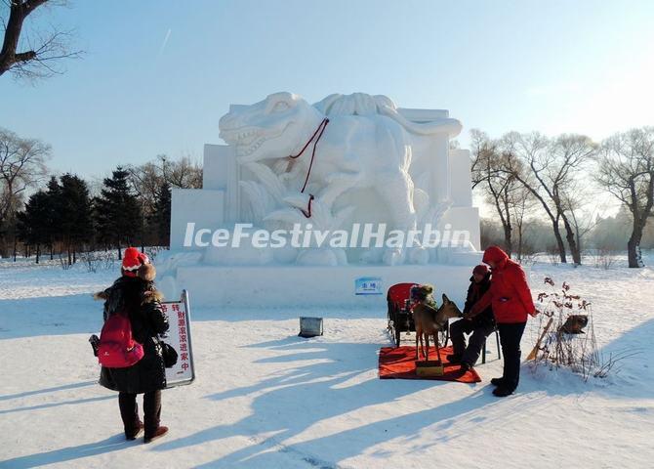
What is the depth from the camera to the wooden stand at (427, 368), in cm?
359.6
